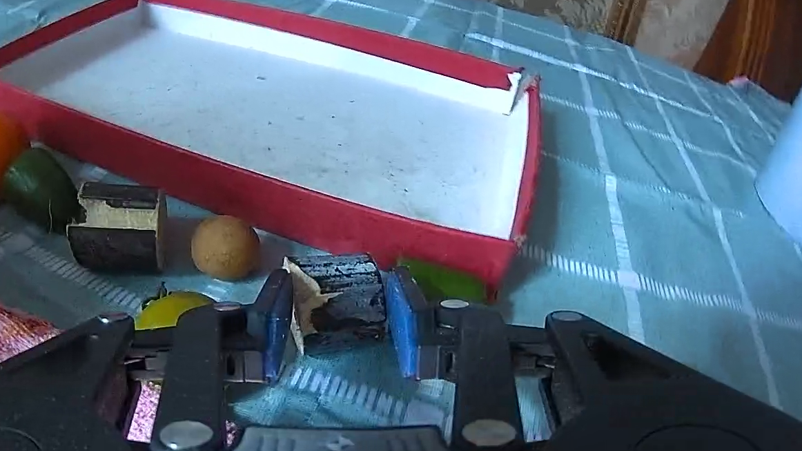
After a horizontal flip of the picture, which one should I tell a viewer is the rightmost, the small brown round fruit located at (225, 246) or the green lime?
the small brown round fruit
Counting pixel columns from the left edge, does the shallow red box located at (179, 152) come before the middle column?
yes
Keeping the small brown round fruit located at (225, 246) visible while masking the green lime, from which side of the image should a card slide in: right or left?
right
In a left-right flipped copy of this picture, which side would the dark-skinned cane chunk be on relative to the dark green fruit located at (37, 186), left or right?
left
